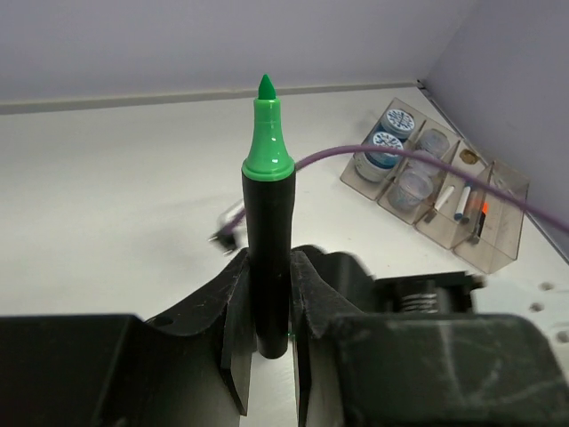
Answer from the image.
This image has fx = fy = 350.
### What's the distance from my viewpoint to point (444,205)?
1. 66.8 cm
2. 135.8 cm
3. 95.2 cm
1.

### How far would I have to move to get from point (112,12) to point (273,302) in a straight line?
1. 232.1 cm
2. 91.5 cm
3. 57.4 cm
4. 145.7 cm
3.

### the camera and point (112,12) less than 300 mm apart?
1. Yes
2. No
2.

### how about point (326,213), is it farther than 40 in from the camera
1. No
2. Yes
1.

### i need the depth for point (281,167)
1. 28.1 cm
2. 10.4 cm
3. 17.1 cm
2.

